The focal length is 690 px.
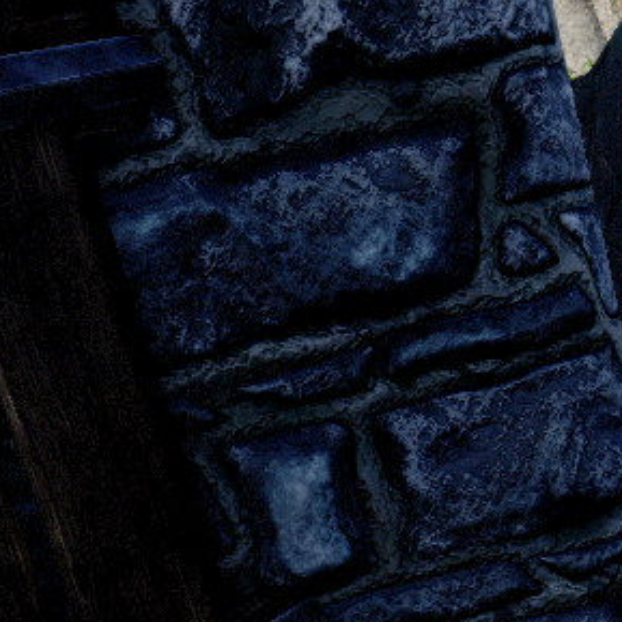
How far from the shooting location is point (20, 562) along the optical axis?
143cm

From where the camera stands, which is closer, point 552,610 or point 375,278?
point 375,278

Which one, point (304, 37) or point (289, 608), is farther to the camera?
point (289, 608)

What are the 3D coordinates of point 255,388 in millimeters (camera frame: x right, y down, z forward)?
(-119, 152, 1390)

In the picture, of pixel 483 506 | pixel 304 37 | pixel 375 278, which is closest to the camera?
pixel 304 37

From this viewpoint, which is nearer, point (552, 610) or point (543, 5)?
point (543, 5)

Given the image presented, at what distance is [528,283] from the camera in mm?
1373

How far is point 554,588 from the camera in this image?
1513 mm

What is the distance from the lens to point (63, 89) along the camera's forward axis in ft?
3.79

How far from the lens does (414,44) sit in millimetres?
1265

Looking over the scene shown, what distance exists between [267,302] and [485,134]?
1.70 ft

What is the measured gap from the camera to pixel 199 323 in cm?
136

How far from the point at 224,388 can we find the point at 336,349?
24cm

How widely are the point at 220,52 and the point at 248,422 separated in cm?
73

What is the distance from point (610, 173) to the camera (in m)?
2.13

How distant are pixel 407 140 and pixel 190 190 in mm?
423

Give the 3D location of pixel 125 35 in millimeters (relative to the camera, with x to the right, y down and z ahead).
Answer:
(-349, -517, 1233)

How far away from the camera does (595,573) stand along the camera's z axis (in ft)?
4.95

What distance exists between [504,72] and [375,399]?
26.5 inches

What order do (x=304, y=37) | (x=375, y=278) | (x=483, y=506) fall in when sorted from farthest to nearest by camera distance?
(x=483, y=506), (x=375, y=278), (x=304, y=37)

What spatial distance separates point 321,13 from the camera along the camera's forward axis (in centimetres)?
124

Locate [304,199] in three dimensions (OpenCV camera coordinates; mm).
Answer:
(-18, -218, 1314)

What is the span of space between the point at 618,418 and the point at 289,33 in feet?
3.30
